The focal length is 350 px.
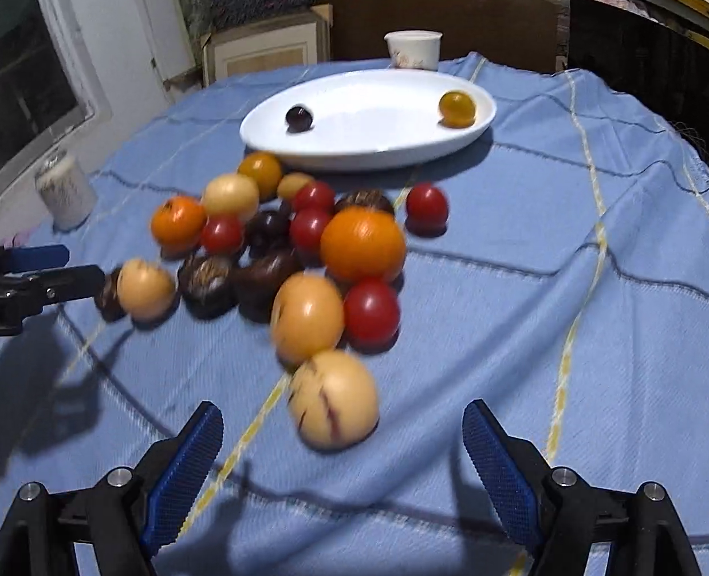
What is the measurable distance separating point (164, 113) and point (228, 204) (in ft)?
1.587

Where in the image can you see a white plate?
(342, 148)

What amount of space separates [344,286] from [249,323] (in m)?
0.059

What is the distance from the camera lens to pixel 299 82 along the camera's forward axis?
0.523 m

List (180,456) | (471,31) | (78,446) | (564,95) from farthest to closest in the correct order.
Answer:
(471,31)
(564,95)
(78,446)
(180,456)

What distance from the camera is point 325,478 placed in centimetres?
11.8

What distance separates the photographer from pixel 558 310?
15.5 cm

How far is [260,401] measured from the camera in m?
0.164

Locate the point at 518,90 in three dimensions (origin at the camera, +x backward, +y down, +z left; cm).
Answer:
(-40.7, -28.6, -23.4)

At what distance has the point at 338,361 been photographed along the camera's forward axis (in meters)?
0.140

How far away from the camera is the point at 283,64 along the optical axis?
1.202 metres

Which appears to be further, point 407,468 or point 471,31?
point 471,31

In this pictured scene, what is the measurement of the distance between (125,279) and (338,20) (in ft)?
4.410

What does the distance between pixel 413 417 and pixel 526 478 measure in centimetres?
6.6

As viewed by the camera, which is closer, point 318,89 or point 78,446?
point 78,446

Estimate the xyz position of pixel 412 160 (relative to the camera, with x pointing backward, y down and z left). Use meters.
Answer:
(-0.252, -0.097, -0.044)

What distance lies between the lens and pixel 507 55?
3.089 feet

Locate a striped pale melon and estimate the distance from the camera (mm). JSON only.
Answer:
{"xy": [333, 398], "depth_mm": 129}

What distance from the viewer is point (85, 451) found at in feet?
0.482
